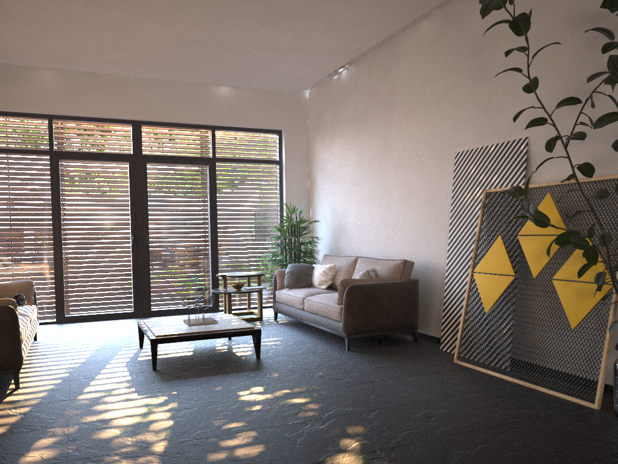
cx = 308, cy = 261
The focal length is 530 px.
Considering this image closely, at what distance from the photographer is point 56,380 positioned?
4.55 metres

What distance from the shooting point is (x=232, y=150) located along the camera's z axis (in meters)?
8.51

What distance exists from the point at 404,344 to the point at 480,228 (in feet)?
5.08

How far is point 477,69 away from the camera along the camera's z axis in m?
5.15

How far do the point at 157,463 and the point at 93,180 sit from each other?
229 inches

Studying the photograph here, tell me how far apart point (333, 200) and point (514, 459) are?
566 cm

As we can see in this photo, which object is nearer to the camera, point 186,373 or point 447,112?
point 186,373

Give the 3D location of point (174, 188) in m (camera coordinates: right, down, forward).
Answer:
(-2.06, -1.11, 8.17)

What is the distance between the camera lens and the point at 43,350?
578 cm

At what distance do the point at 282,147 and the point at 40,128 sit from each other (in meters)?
3.55

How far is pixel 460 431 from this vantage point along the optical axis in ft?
10.7

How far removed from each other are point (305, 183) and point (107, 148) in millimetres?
3078

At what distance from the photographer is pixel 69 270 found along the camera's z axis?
7635 mm

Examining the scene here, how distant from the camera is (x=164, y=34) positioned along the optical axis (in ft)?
19.2

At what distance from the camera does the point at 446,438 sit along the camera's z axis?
313 cm

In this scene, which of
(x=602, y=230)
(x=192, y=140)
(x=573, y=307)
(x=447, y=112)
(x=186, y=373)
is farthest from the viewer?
(x=192, y=140)

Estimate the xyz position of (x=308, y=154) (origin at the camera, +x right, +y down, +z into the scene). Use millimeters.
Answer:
(-15, -1761, 8849)

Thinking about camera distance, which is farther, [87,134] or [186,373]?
[87,134]

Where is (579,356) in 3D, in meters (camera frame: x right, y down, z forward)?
(2.13, 0.75, 4.21)

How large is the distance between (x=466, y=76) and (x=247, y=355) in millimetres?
3529

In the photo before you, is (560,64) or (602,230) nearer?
(602,230)

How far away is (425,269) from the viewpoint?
602 cm

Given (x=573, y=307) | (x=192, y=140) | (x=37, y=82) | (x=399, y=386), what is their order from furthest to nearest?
(x=192, y=140) → (x=37, y=82) → (x=399, y=386) → (x=573, y=307)
